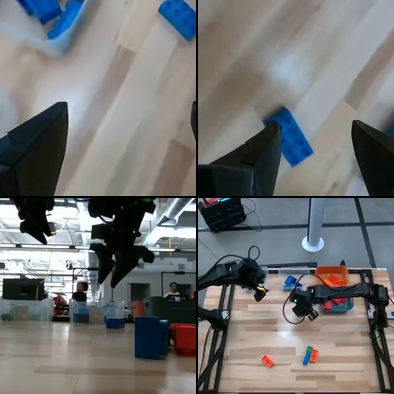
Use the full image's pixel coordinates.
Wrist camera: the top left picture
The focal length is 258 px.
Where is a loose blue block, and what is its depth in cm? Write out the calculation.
Pixel: (182, 16)
Opposite edges: (172, 25), (191, 7)
Size in the image = √((191 − 172)² + (25 − 7)²) = 26 px
Physical size ≈ 3.8 cm
Depth = focal length × physical size ÷ size in the image = 258 × 3.8 ÷ 26 = 37.7 cm
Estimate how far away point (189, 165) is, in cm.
33.7
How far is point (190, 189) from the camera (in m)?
0.33
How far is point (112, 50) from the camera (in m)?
0.37
